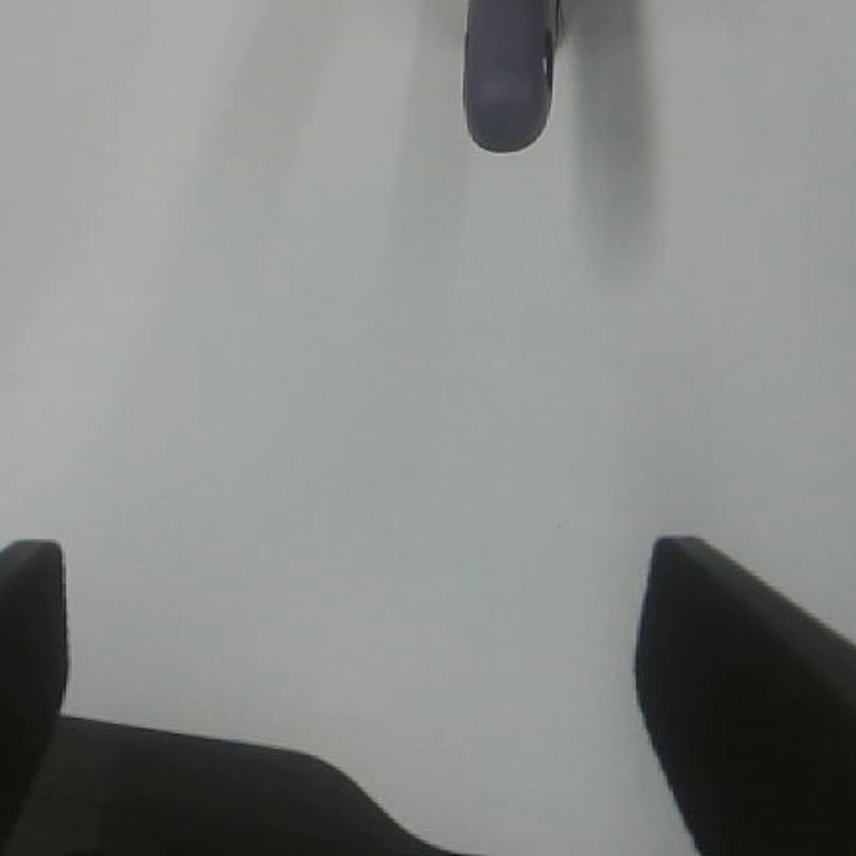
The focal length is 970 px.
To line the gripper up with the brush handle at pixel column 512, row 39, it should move 5.5 cm to the right and 5.5 cm up.
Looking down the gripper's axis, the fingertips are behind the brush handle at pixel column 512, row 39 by 21.9 cm.
